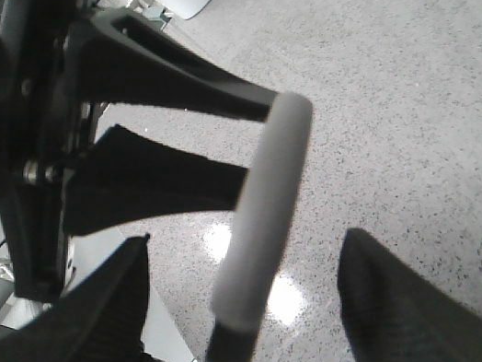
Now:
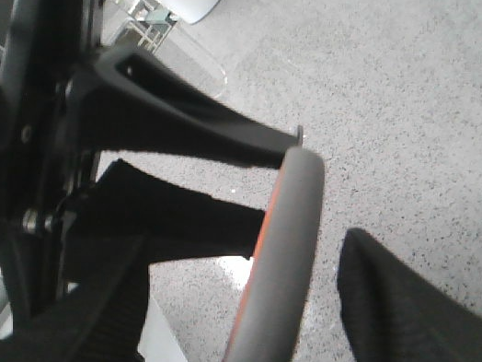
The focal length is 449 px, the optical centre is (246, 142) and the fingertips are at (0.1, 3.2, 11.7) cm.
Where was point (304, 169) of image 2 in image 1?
[291, 107]
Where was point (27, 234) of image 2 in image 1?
[28, 184]
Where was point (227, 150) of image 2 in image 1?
[221, 104]
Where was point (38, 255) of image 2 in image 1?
[38, 210]
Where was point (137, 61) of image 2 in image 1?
[132, 22]
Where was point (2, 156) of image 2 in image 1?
[3, 105]
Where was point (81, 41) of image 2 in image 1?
out of view
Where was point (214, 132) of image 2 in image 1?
[208, 85]
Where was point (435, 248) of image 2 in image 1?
[429, 224]
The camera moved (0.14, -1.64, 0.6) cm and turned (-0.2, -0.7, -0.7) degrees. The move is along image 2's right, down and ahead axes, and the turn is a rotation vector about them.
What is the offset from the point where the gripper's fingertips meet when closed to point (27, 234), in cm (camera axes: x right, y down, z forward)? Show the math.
In image 1: (28, 184)
Lens distortion: small
Corrected for the turn = (28, 184) rotated by (0.2, 0.7, 0.7) degrees = (34, 180)
Parallax in y = 180 − 234 = -54 px
Pixels from centre = 180 − 142 = 38 px
Depth = (focal length × move down − pixels from centre × move ahead) ÷ parallax = (449 × (-1.64) − 38 × 0.6) ÷ (-54) = (-736.36 − 22.8) ÷ (-54) = -759.16 ÷ (-54) = 14.1 cm
Right of the camera = (x − centre x) × depth ÷ focal length = (27 − 246) × 14.1 ÷ 449 = -6.9 cm
Down from the camera = (y − centre y) × depth ÷ focal length = (234 − 142) × 14.1 ÷ 449 = 2.9 cm
Offset = (right, down, depth) − fingertips = (-6.9, 2.9, 14.1) − (0.1, 3.2, 11.7) = (-7.0, -0.3, 2.4) cm
Between the fingers? no
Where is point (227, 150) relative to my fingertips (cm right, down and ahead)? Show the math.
In image 1: (221, 104)
Lens distortion: small
Corrected for the turn = (221, 104) rotated by (0.2, 0.7, 0.7) degrees = (227, 102)
Parallax in y = 102 − 150 = -48 px
Pixels from centre = 102 − 142 = -40 px
Depth = (focal length × move down − pixels from centre × move ahead) ÷ parallax = (449 × (-1.64) − (-40) × 0.6) ÷ (-48) = (-736.36 − (-24)) ÷ (-48) = -712.36 ÷ (-48) = 14.8 cm
Right of the camera = (x − centre x) × depth ÷ focal length = (227 − 246) × 14.8 ÷ 449 = -0.6 cm
Down from the camera = (y − centre y) × depth ÷ focal length = (150 − 142) × 14.8 ÷ 449 = 0.3 cm
Offset = (right, down, depth) − fingertips = (-0.6, 0.3, 14.8) − (0.1, 3.2, 11.7) = (-0.7, -2.9, 3.1) cm
Between the fingers? no
